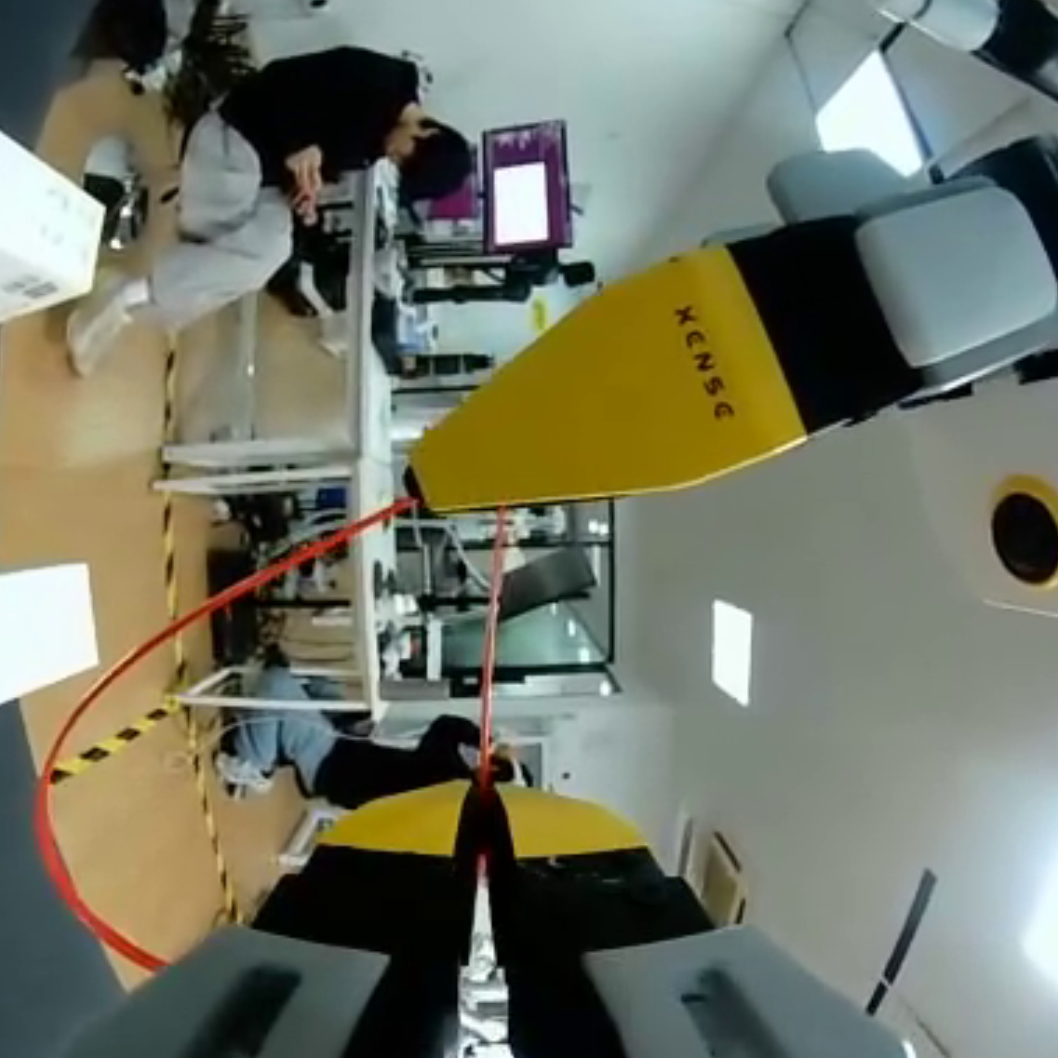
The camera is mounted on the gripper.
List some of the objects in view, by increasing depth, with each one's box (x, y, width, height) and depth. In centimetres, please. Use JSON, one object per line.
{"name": "white desk", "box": [154, 167, 242, 550], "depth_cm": 171.5}
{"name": "computer monitor", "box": [480, 120, 92, 134], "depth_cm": 208.0}
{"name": "computer monitor", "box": [500, 547, 97, 76], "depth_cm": 209.4}

